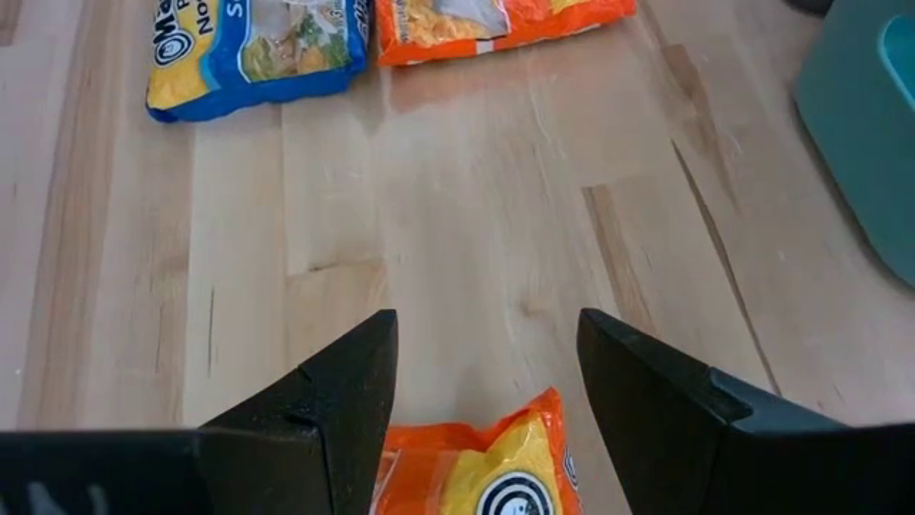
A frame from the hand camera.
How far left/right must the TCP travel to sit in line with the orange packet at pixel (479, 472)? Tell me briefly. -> 0.4 centimeters to the left, more or less.
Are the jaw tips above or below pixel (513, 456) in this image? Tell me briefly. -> In the image, the jaw tips are above pixel (513, 456).
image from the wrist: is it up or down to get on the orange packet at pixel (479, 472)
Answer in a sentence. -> Camera frame says down.
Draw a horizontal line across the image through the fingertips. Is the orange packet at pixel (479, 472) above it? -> No.
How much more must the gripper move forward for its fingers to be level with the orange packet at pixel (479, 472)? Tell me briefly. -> Roughly 1.1 centimeters.
